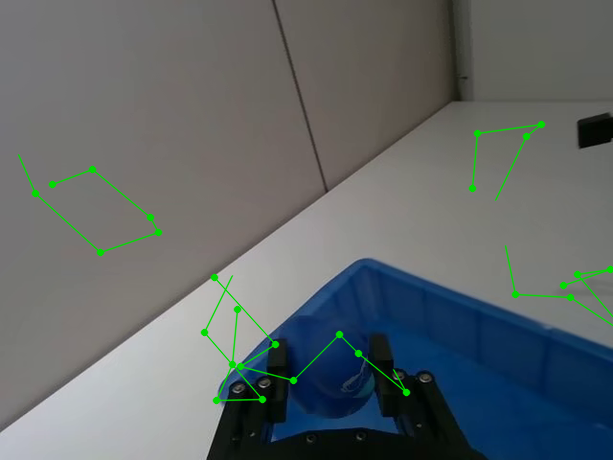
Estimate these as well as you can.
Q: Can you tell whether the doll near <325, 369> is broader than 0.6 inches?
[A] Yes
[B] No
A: A
